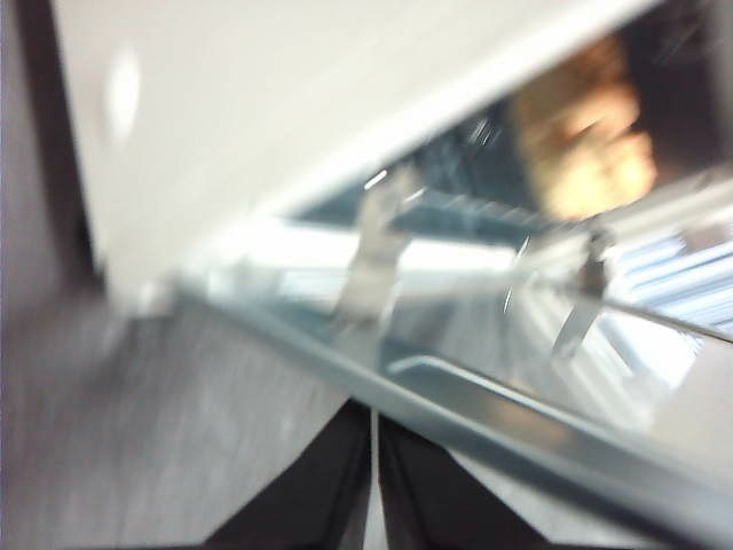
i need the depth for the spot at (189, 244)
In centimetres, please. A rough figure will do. Approximately 12 cm.
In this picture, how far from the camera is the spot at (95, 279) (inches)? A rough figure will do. About 7 in.
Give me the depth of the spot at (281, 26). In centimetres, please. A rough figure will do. Depth: 10 cm.
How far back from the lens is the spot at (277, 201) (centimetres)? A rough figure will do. It's 11 cm away.
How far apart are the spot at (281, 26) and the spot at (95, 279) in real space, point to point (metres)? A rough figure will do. About 0.12 m apart.
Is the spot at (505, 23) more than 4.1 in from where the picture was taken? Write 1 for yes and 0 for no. 0
